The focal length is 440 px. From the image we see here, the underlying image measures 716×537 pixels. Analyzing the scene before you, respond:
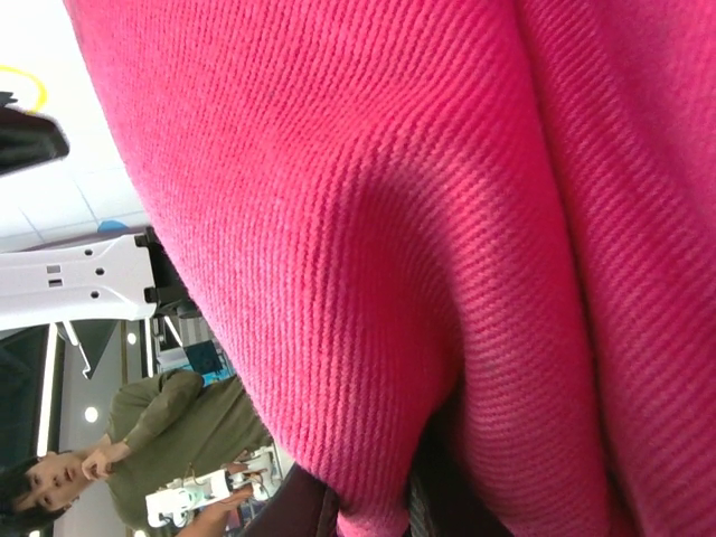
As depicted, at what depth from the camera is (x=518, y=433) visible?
6.2 cm

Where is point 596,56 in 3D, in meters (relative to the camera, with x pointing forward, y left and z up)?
(0.060, -0.032, 0.030)

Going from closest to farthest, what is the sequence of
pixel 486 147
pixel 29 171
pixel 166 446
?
pixel 486 147 < pixel 29 171 < pixel 166 446

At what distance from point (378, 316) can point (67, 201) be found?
709 mm

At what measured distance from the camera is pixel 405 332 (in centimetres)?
6.4

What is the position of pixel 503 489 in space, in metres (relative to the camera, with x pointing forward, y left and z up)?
(0.068, -0.022, -0.034)

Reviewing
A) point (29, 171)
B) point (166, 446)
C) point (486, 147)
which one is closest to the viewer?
point (486, 147)

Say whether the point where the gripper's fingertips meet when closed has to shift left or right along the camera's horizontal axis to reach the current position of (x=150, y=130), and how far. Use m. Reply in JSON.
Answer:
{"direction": "left", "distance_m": 0.037}

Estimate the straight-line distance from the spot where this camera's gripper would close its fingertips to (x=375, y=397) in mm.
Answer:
38

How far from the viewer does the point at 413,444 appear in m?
0.07

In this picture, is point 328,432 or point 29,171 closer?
point 328,432

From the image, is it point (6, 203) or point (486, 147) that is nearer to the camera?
point (486, 147)

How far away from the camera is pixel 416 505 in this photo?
62 mm

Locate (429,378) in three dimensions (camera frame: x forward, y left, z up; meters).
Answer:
(0.066, -0.010, -0.016)

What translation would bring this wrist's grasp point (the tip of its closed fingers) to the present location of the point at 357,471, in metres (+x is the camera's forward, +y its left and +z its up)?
(-0.032, 0.003, 0.006)

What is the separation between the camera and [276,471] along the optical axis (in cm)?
104.4

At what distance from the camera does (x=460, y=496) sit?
59 millimetres

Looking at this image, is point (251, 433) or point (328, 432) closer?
point (328, 432)

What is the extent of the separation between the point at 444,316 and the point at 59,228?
73.1 cm

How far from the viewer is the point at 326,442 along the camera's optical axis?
62 millimetres

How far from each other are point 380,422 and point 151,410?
146.8 centimetres

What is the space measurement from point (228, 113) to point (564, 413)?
0.215 feet

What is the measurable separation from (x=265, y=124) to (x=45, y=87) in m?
0.63

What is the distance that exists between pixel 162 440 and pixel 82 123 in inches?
42.14

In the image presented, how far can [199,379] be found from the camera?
1.45m

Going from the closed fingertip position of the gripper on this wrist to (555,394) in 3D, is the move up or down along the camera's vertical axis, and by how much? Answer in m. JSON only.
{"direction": "up", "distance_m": 0.017}

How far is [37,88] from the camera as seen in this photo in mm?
528
